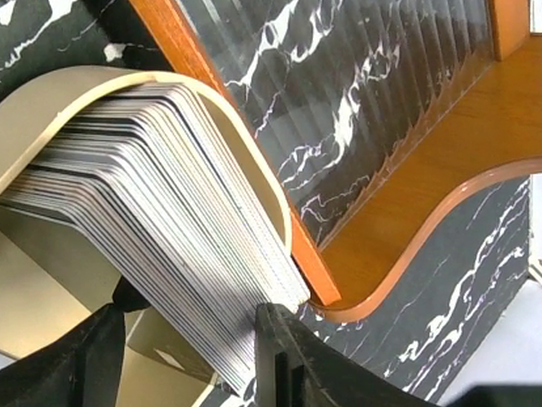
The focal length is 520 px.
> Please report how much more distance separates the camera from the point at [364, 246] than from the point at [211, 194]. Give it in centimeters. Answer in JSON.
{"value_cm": 12.9}
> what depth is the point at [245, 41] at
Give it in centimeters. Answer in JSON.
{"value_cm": 19.2}
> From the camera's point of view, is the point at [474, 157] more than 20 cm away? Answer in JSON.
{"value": true}
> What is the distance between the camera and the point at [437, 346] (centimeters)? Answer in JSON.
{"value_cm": 41.5}
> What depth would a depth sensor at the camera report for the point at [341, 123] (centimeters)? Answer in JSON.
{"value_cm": 24.5}
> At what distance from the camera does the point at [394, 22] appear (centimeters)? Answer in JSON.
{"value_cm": 25.1}
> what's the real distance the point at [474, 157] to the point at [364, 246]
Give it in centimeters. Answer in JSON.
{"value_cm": 6.7}
